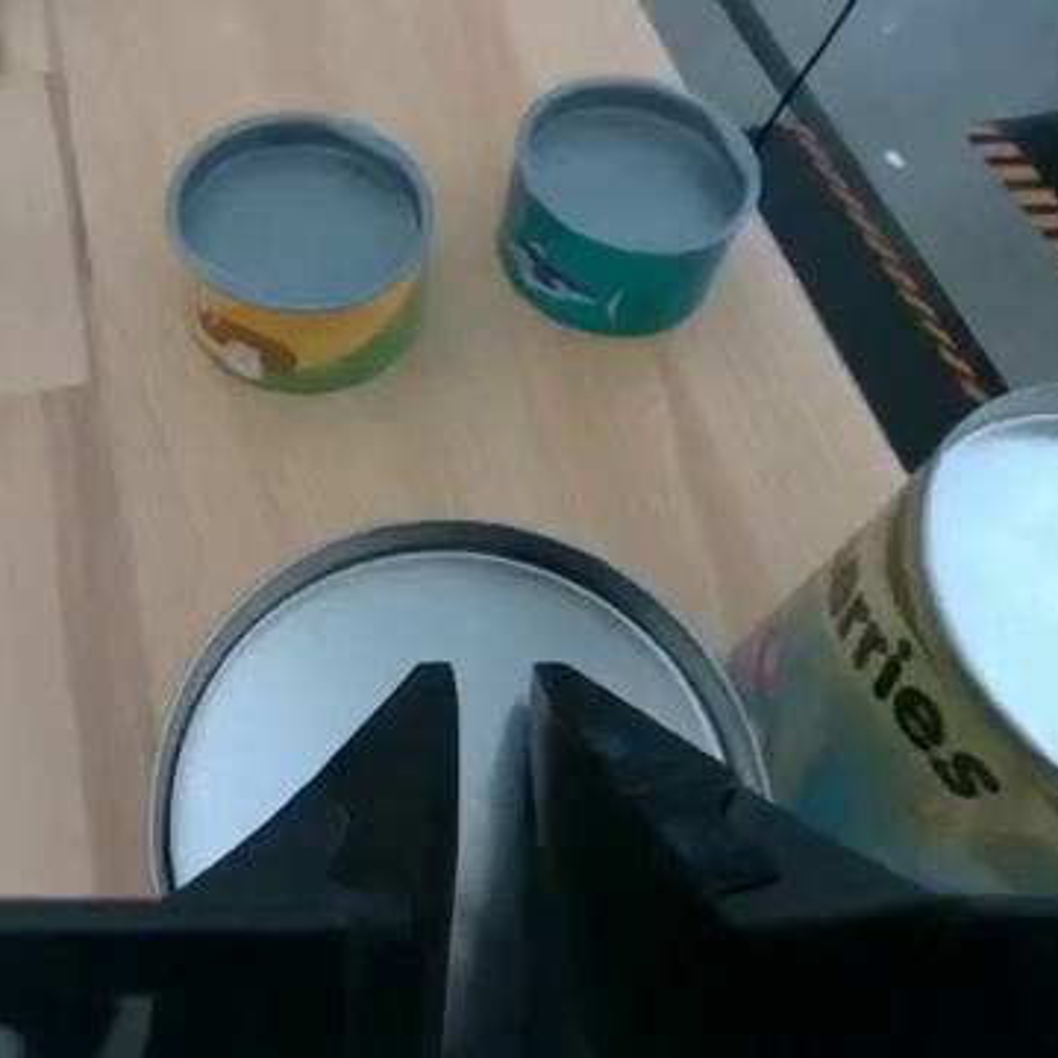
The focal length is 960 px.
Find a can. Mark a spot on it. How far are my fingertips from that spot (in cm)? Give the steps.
Where the fingertips would meet: pixel (508, 697), depth ≈ 10.9 cm
Can: pixel (298, 204), depth ≈ 23.6 cm
Forward = object depth - fingertip depth = 23.6 - 10.9 = 12.7 cm
Right of the fingertips ≈ -4.0 cm
Down from the fingertips ≈ -10.0 cm
Distance = √(forward² + right² + down²) = √(12.7² + (-4.0)² + (-10.0)²) = 16.7 cm
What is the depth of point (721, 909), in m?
0.058
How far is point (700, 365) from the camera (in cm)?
26.0
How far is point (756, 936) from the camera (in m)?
0.053
